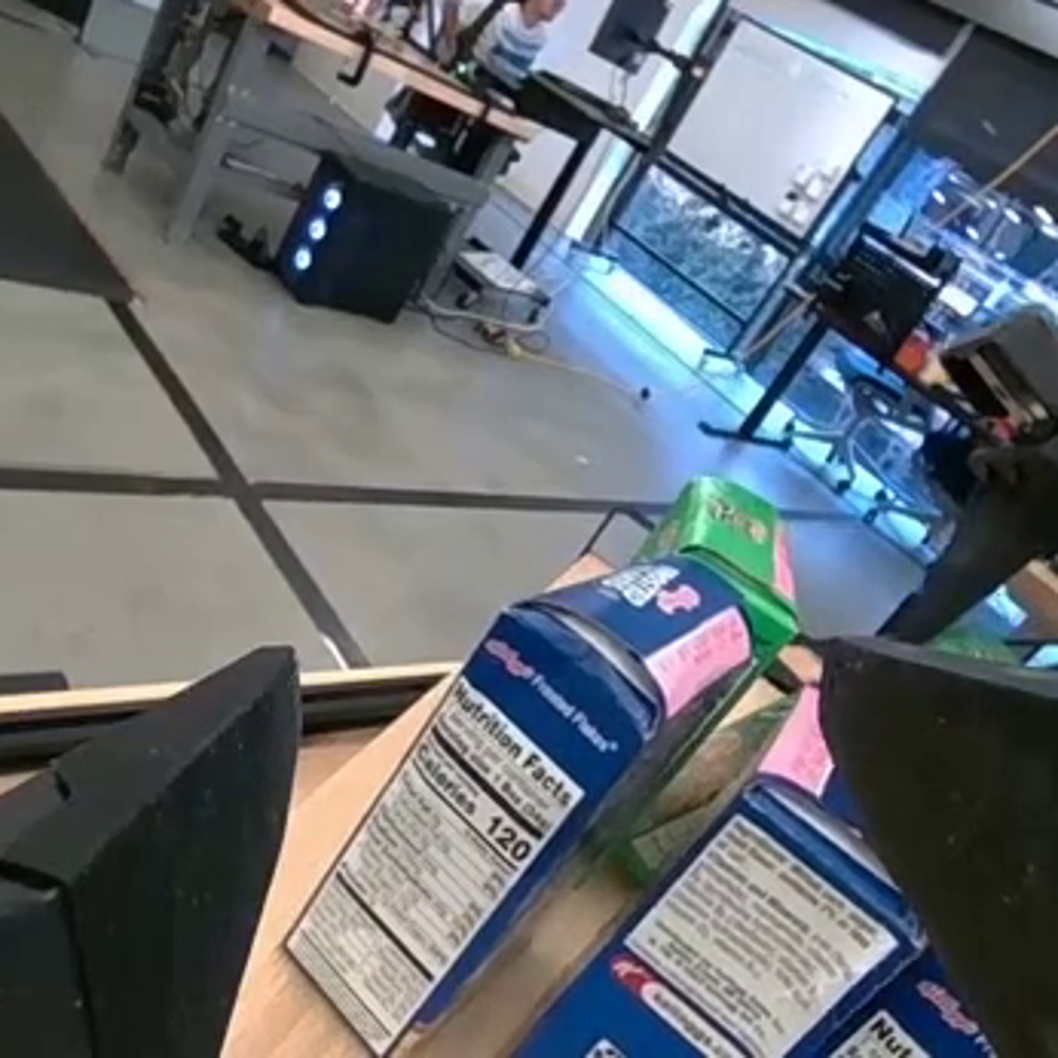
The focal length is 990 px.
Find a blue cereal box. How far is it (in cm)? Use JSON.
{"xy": [603, 671], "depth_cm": 20.1}
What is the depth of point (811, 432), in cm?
375.9
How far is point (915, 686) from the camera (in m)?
0.084
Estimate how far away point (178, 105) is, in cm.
279.9
